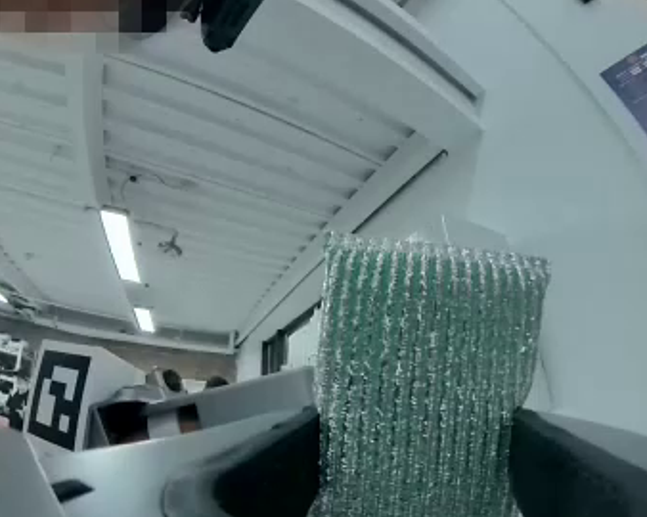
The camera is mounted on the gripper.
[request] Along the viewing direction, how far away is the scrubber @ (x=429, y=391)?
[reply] Its depth is about 0.3 feet.
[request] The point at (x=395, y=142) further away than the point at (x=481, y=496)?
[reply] Yes
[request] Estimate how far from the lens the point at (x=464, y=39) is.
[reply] The camera is 5.3 feet from the point at (x=464, y=39).
